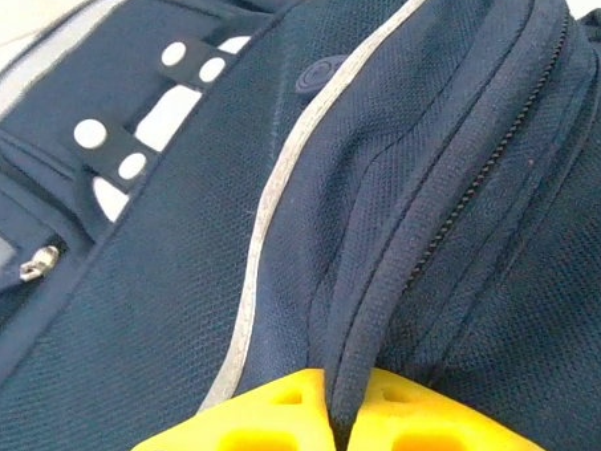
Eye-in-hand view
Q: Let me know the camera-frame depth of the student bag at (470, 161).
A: Roughly 8.1 cm
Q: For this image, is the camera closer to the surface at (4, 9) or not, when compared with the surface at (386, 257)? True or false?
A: False
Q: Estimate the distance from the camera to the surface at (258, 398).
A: Roughly 7.9 cm
